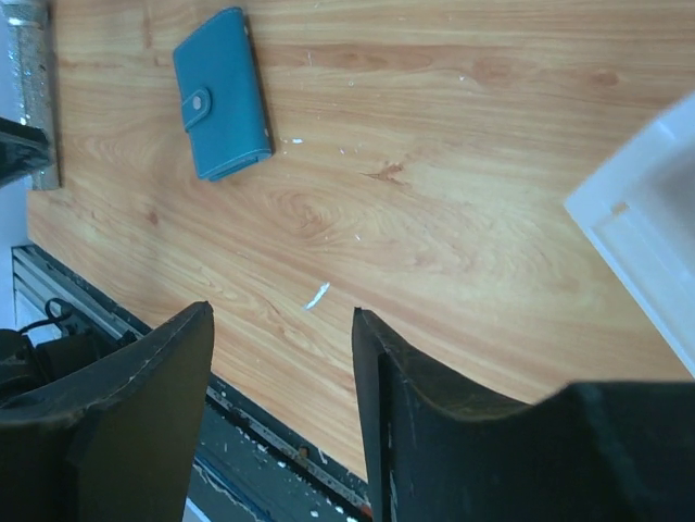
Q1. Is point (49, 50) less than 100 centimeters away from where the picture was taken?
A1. yes

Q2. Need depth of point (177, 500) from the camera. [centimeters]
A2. approx. 10 centimeters

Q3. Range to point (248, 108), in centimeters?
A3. approx. 31 centimeters

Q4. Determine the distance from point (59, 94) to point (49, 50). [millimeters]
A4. approx. 49 millimeters

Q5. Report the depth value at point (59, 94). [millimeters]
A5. approx. 520 millimeters

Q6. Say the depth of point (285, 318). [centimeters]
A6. approx. 34 centimeters

